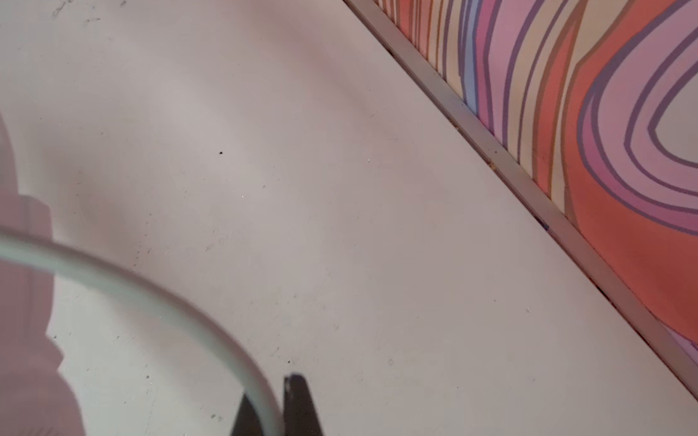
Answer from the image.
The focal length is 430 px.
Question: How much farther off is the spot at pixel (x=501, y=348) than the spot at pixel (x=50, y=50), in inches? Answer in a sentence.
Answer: The spot at pixel (x=501, y=348) is farther by 3.4 in.

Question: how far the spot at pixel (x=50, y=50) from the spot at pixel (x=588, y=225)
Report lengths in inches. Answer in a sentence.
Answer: I'd say 19.5 in.

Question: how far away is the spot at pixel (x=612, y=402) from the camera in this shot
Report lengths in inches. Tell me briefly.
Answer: Roughly 16.3 in.

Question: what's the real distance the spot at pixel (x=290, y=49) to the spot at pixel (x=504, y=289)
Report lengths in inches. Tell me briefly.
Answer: roughly 10.5 in

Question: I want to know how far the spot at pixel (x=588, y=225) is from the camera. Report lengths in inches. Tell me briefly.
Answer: 17.3 in from the camera.

